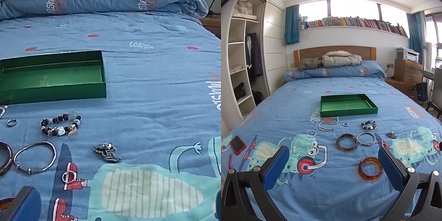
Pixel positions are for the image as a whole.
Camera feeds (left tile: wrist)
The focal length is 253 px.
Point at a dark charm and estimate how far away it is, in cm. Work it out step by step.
Pixel: (106, 152)
Opposite edges: (98, 144), (119, 161)
Span in pixels = sqrt((119 - 98)^2 + (161 - 144)^2) = 27 px
True span: about 4.1 cm
Depth = focal length * true span / span in pixels = 253 * 4.1 / 27 = 38.4 cm
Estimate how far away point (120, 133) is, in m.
0.425
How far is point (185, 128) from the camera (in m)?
0.437
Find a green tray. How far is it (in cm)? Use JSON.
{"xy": [40, 90], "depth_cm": 49.7}
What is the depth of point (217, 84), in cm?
59.0
